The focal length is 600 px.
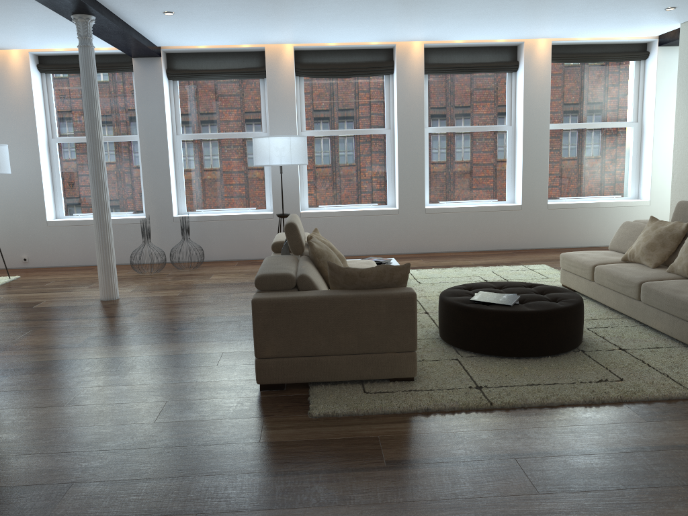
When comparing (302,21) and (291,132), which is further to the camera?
(291,132)

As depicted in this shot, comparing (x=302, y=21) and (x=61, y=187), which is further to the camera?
(x=61, y=187)

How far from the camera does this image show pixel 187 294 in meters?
6.52

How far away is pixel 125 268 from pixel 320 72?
3.93 metres

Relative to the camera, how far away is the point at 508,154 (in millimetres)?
9061

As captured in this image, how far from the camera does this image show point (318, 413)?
3273 mm

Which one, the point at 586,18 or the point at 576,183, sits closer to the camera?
the point at 586,18

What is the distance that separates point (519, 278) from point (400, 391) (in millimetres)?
3653

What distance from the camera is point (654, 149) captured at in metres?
8.84

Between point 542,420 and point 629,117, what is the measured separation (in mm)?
7466

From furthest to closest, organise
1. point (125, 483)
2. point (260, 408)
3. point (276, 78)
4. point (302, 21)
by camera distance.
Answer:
point (276, 78), point (302, 21), point (260, 408), point (125, 483)

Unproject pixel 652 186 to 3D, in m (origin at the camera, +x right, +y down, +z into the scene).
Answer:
(4.61, -1.07, 8.92)

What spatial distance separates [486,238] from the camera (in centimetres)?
892

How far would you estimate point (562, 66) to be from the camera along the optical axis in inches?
352

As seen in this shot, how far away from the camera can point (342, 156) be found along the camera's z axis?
894cm

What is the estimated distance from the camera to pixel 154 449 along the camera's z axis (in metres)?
2.94

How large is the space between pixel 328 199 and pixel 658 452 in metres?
6.73

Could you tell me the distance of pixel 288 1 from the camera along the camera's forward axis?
6.02 meters

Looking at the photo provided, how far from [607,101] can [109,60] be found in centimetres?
739

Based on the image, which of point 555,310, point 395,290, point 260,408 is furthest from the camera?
point 555,310

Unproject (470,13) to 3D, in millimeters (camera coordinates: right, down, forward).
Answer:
(1429, -2763, 6721)

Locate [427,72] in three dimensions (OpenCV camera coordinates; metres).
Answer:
(1.23, -2.73, 8.74)

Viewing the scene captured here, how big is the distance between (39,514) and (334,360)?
1.74m
